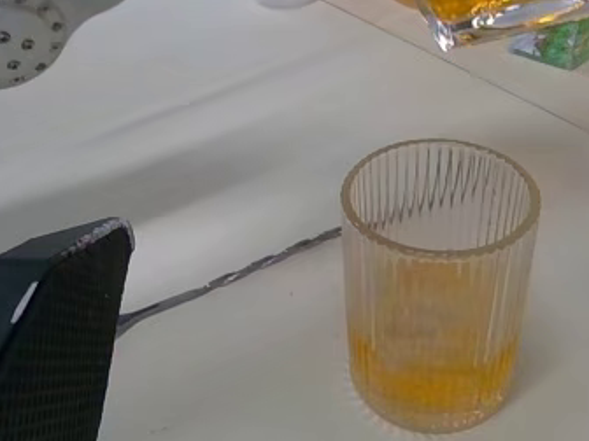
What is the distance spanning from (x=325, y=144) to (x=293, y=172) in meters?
0.04

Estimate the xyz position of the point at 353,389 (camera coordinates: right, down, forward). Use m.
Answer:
(0.025, 0.071, 0.292)

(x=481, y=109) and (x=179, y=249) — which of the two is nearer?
(x=179, y=249)

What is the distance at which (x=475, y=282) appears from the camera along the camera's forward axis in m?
0.22

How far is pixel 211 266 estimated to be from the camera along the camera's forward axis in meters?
0.35

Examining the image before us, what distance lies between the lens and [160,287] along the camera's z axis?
342 millimetres

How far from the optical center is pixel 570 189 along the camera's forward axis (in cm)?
38.2

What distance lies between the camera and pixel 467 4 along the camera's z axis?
0.927 feet

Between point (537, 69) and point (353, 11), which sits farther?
point (353, 11)

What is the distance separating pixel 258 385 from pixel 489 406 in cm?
9.5

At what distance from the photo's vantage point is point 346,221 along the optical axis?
0.23m

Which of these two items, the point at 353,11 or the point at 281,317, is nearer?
the point at 281,317

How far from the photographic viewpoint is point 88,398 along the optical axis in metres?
0.09

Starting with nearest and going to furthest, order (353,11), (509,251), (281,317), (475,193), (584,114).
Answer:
(509,251) < (475,193) < (281,317) < (584,114) < (353,11)

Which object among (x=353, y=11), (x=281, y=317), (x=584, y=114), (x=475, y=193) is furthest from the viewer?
(x=353, y=11)

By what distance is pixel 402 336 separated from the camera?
0.24m

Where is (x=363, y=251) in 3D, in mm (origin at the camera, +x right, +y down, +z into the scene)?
(23, 10, 232)

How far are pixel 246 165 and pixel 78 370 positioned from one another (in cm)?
34.2

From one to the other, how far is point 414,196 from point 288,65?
0.920ft

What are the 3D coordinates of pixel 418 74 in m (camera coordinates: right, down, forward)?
(0.091, -0.108, 0.499)

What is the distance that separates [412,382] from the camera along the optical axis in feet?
0.84

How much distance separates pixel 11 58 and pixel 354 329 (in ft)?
0.62

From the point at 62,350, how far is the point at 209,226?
30.2cm
